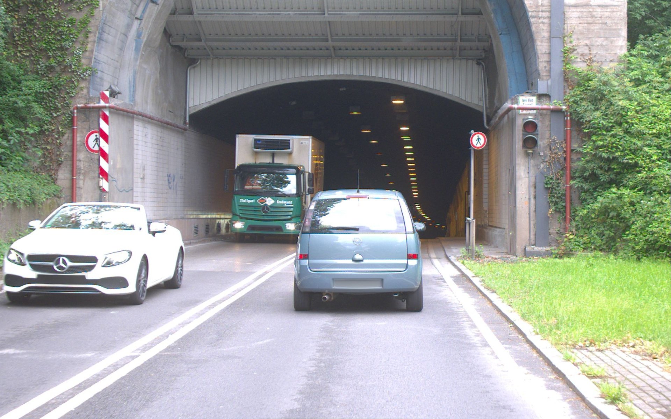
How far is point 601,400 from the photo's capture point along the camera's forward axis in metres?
8.77

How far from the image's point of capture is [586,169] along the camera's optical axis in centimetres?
2822

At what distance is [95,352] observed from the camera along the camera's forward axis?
11.5m

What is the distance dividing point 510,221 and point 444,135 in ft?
71.1

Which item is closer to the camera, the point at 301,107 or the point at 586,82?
the point at 586,82

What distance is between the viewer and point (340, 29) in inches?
1411

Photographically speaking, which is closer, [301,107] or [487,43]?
[487,43]

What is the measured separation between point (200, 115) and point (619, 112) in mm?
16075

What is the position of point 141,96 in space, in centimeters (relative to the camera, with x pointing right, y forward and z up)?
(-520, 3250, 292)

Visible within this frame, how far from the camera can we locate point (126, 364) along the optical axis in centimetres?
1090

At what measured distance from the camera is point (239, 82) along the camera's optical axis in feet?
127

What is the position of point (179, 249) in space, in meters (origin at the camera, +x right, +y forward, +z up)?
(-2.34, 18.20, -0.66)

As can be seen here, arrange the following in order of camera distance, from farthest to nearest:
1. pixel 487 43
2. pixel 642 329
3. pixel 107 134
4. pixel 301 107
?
pixel 301 107, pixel 487 43, pixel 107 134, pixel 642 329

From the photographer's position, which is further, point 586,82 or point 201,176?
point 201,176

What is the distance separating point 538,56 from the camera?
30401 mm

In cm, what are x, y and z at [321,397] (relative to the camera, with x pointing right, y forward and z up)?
(-9, 903, -144)

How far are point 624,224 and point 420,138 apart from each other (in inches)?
1359

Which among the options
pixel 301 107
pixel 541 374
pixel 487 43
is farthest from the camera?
pixel 301 107

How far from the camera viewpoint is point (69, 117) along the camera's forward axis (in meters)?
30.1

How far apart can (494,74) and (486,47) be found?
1.17 meters

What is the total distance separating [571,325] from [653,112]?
1522 centimetres

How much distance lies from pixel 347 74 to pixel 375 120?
689 inches

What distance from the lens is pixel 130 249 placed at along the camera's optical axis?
53.8 ft
